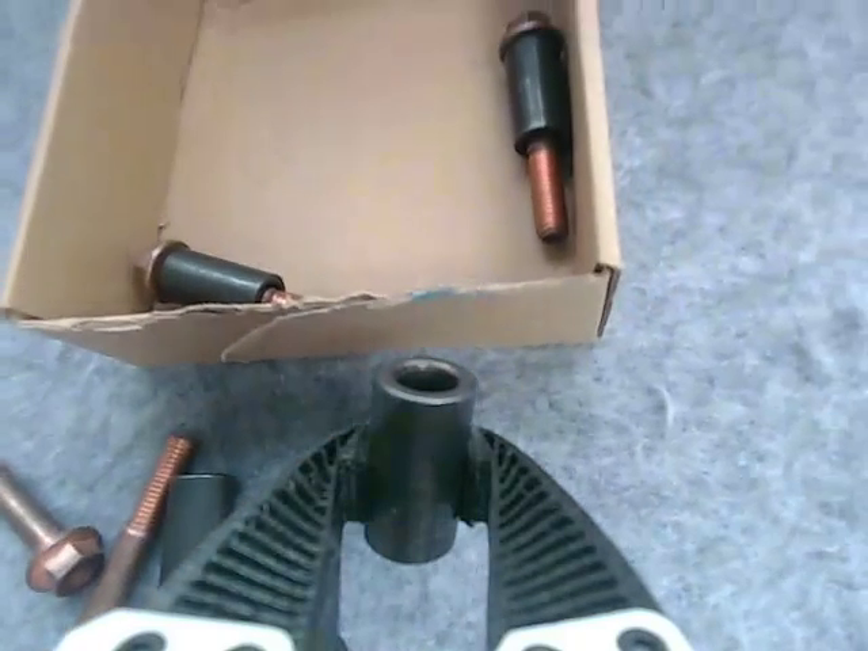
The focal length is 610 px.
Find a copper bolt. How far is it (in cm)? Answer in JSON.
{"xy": [128, 555], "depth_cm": 17.4}
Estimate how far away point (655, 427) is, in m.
0.17
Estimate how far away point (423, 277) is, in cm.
19.2
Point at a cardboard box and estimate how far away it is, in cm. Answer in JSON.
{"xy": [320, 143], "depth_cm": 21.6}
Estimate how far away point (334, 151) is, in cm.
21.4
